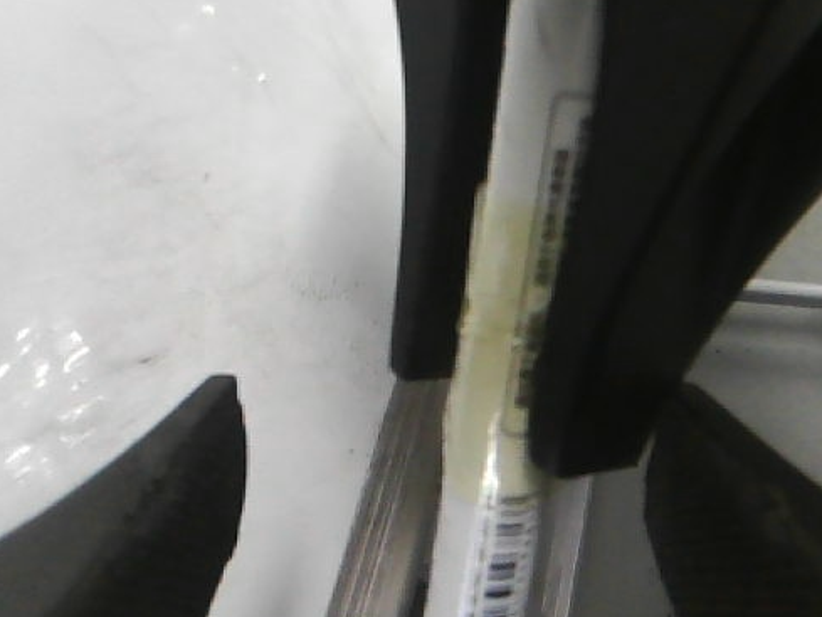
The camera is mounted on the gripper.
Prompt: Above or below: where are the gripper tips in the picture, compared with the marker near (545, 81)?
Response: Below.

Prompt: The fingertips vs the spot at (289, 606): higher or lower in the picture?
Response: Higher.

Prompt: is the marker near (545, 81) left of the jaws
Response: No.

